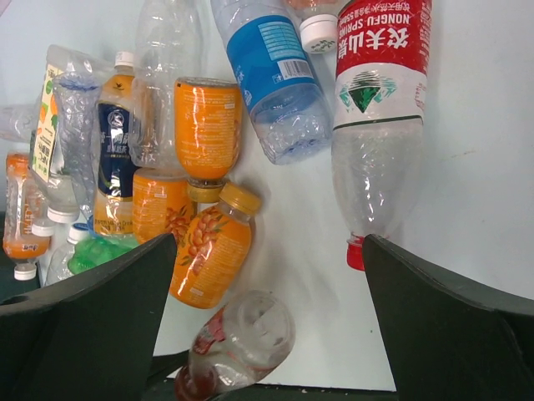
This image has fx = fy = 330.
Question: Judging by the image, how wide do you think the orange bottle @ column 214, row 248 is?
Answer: 6.0 cm

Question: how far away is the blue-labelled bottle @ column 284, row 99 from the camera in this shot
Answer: 25.0 cm

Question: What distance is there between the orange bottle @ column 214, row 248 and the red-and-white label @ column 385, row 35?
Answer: 21.3 cm

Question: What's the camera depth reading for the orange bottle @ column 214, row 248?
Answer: 29.7 cm

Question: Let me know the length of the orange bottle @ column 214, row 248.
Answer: 12.0 cm

